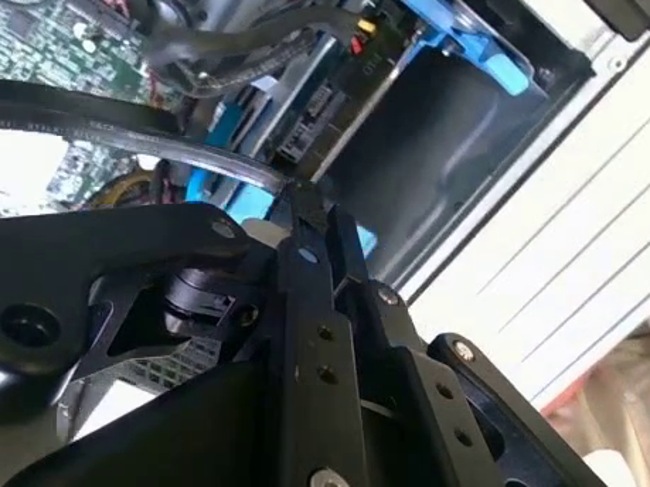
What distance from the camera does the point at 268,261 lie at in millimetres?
116

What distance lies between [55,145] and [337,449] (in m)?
0.280

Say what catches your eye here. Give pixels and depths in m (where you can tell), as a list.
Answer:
- disk (316, 108): 0.182 m
- wire (70, 115)

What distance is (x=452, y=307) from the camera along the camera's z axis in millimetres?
421

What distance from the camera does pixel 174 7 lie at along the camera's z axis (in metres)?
0.273

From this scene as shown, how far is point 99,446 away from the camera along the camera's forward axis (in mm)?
63

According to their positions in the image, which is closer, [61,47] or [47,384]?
[47,384]

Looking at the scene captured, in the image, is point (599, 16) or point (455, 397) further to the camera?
point (599, 16)

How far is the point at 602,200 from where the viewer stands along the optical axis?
1.289ft

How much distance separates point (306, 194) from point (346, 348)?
6.5cm

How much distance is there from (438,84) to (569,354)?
29.5 centimetres

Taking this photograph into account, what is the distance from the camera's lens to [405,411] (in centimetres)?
8.9

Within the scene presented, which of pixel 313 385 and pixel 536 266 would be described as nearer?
pixel 313 385

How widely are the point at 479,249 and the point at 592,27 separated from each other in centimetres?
24.9

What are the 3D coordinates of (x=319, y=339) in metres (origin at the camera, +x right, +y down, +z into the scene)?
(-0.001, 0.016, 0.091)

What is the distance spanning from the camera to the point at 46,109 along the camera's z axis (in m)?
0.133

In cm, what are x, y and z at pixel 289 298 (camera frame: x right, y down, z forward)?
(-0.6, 1.0, 9.9)

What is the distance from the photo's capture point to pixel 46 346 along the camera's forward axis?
0.066m
